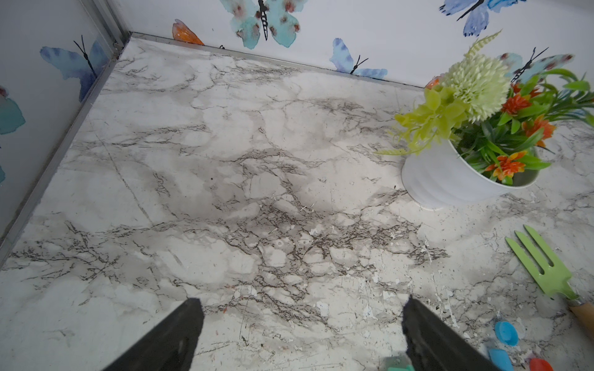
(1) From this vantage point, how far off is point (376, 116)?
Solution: 391 millimeters
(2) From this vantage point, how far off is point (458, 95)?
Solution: 203 millimeters
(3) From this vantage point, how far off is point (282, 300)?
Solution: 251 millimeters
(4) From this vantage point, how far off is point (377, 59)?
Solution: 428 millimeters
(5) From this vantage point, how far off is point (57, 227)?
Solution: 244 millimeters
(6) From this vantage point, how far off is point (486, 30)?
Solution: 375 millimeters
